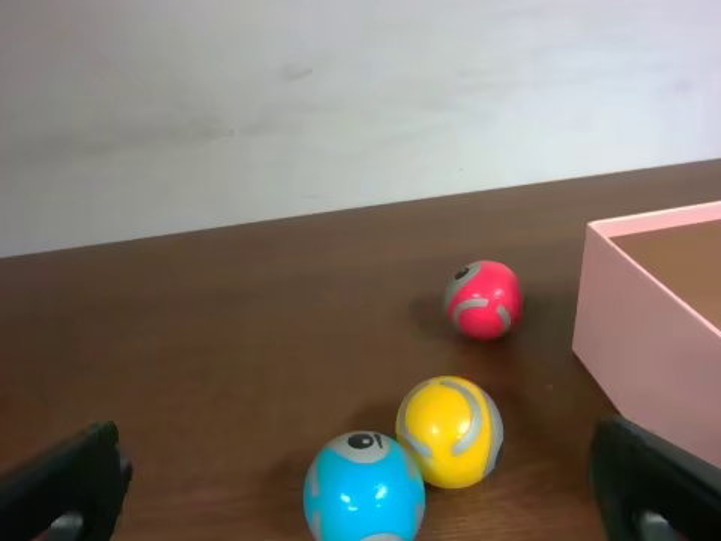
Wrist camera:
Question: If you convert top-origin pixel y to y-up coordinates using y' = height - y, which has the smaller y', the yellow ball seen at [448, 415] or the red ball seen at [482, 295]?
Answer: the yellow ball

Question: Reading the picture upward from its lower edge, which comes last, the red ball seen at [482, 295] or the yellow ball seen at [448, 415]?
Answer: the red ball

